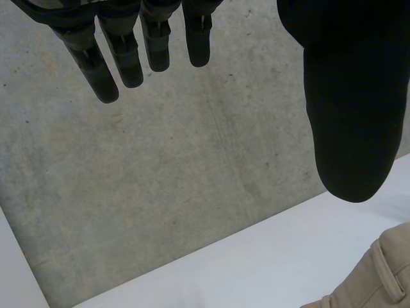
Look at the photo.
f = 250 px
**Is the surface at (169, 21) at less than 0.3m from the camera?**
no

**Please give distance of the surface at (26, 261) from the surface at (72, 135). Reply in plain English.**
About 0.325m.

**In this picture, how far from the camera is the surface at (296, 155)? Reply in plain English.**
Estimated at 0.756m.

**Please compare the surface at (339, 277) and the surface at (26, 261) and say which is nearer to the camera. Reply in plain English.**
the surface at (339, 277)

**What's the range from the camera to the surface at (72, 135)? Reply in plain English.**
0.619m.

**How far is it from the surface at (296, 155) over to the surface at (229, 109)? Reply in plain English.**
I'd say 0.252m.

**Work out how far the surface at (229, 109) is from the camera's viewpoint. Reply in plain English.**
It's roughly 0.700m from the lens.

**I need to know if the surface at (21, 261) is closer than 1m to the camera.**
yes

